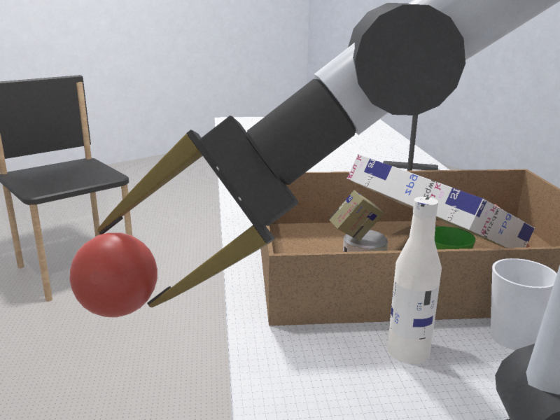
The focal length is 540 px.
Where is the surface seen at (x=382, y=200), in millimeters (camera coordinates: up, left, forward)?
(21, -227, 1205)

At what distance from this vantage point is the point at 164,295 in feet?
1.63

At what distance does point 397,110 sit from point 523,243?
0.62 meters

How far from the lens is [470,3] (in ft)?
1.37

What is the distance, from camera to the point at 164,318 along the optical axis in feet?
7.10

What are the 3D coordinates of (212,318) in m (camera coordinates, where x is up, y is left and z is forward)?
(-0.433, 0.269, 2.165)

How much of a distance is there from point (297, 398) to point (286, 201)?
1.084 ft

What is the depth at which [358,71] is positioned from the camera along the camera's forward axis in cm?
43.9

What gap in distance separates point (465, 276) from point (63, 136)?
84.61 inches

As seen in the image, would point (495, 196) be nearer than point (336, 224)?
No

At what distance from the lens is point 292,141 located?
0.46 metres

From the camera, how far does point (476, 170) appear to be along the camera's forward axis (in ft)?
3.93

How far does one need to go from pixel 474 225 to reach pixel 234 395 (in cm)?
44.8

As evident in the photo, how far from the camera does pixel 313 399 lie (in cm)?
68.8

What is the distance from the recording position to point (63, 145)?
2516 millimetres

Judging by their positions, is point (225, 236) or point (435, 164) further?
point (435, 164)
